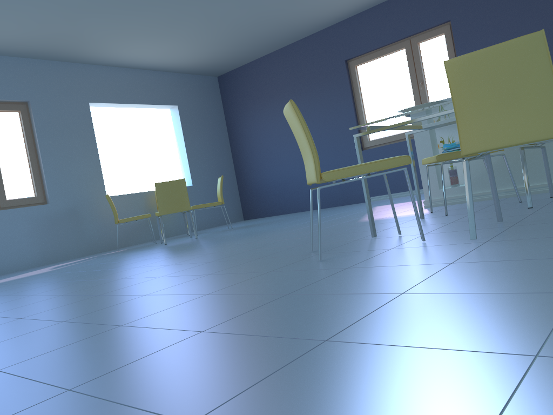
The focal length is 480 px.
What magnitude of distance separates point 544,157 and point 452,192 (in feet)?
2.91

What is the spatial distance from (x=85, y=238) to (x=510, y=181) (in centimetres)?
492

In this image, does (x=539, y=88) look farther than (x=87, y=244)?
No

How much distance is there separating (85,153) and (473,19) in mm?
5000

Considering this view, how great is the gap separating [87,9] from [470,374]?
5183mm

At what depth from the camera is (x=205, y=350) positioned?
1055 mm

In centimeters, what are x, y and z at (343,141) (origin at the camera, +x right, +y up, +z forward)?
(94, 94, 677)

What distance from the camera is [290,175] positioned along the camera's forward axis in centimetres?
746

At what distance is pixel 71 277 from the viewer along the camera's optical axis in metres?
3.45

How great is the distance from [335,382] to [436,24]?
19.2ft

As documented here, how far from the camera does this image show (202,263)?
2798mm

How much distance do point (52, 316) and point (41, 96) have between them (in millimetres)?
4807

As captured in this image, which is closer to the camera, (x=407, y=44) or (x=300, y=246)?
(x=300, y=246)

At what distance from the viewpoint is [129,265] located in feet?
11.7

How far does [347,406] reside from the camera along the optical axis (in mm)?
670

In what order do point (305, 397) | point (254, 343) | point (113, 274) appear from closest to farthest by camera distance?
point (305, 397) → point (254, 343) → point (113, 274)

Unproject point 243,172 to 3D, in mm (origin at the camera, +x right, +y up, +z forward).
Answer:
(-562, 589, 8100)

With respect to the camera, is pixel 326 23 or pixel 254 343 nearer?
pixel 254 343

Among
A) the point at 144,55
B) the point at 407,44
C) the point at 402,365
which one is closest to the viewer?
the point at 402,365

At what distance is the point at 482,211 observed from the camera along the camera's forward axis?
285 cm

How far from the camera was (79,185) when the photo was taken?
610cm

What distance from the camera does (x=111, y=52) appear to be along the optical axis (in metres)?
6.12

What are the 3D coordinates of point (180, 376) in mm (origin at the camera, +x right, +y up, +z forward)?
(-183, -324, 916)
